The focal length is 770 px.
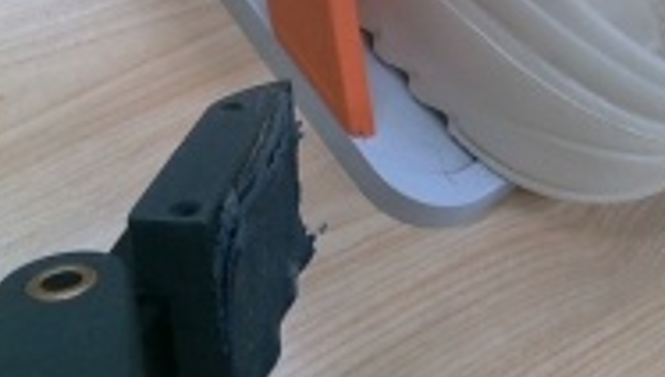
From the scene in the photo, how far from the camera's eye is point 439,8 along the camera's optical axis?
18.1 cm

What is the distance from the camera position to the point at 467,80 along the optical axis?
185 millimetres

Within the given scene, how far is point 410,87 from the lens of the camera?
20.6 centimetres

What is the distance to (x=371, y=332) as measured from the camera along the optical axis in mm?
186

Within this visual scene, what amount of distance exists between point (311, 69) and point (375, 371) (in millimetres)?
75

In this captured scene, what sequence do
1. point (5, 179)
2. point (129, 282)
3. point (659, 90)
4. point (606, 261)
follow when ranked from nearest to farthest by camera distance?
point (129, 282)
point (659, 90)
point (5, 179)
point (606, 261)

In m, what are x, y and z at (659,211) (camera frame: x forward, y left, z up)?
(0.219, -0.097, -0.007)

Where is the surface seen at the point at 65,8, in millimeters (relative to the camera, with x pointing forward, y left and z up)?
(211, 70, 48)

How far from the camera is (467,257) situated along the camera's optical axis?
0.200 metres

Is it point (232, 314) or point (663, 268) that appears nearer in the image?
point (232, 314)

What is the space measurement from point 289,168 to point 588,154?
0.330 ft

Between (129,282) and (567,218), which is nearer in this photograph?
(129,282)

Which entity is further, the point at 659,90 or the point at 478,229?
the point at 478,229

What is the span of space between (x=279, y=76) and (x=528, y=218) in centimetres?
7.9

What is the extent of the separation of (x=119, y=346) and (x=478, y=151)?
5.65 inches

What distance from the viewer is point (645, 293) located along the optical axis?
206mm

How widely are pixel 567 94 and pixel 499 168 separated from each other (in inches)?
1.35

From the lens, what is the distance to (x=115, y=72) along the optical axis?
0.673 feet

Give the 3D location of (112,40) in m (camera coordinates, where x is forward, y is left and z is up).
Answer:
(0.209, 0.058, 0.039)

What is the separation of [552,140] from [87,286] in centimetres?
12.8

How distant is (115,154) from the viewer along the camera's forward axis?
19.4 cm

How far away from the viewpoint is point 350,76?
18.7 cm

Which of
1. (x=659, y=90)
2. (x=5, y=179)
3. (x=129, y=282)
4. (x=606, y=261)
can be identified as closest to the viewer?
(x=129, y=282)
